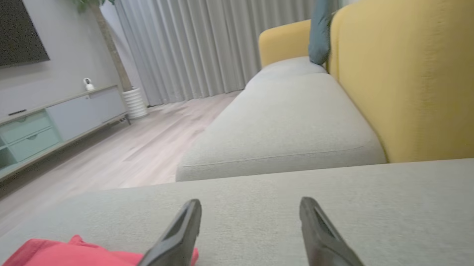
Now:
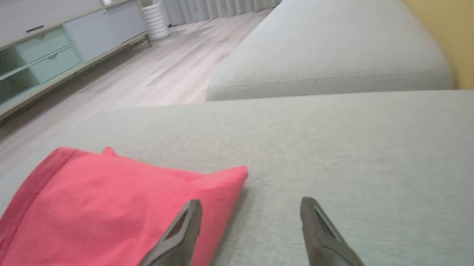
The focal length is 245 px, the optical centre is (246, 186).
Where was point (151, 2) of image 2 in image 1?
[131, 87]
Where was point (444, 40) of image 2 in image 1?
[372, 120]
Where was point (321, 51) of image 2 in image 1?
[273, 135]
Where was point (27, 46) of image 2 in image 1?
[7, 129]
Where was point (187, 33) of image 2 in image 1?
[165, 112]
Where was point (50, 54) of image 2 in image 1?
[30, 135]
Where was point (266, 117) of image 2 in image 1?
[221, 198]
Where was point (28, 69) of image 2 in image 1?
[6, 149]
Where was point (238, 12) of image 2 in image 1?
[211, 94]
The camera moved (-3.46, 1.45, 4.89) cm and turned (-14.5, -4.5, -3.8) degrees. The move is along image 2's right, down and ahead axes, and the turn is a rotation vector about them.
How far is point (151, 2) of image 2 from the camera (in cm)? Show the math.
Match in image 1: (131, 87)
Lens distortion: too large to triangulate
Depth by eye ≈ 294.8 cm
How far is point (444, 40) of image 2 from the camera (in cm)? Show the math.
Match in image 1: (372, 120)
Lens distortion: too large to triangulate
Depth by eye ≈ 54.9 cm
